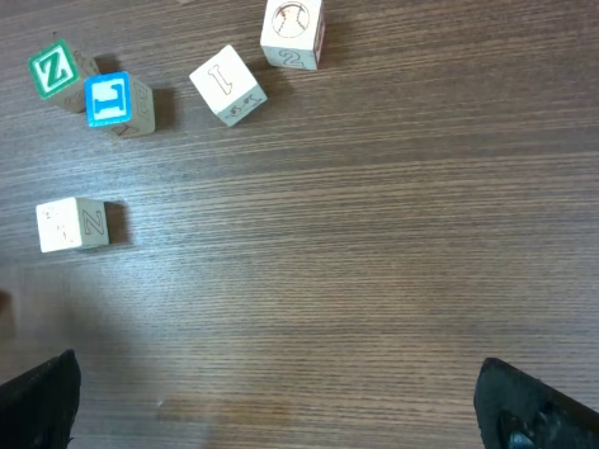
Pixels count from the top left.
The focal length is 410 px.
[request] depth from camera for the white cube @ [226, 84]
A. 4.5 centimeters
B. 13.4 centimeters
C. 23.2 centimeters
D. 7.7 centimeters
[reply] C. 23.2 centimeters
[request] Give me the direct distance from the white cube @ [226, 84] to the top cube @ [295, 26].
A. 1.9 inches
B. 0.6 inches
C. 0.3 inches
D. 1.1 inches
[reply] A. 1.9 inches
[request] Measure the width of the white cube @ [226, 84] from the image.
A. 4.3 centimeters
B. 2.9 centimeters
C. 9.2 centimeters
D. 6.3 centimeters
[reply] B. 2.9 centimeters
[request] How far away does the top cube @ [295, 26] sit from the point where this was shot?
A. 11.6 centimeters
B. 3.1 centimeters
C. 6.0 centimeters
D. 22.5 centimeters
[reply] D. 22.5 centimeters
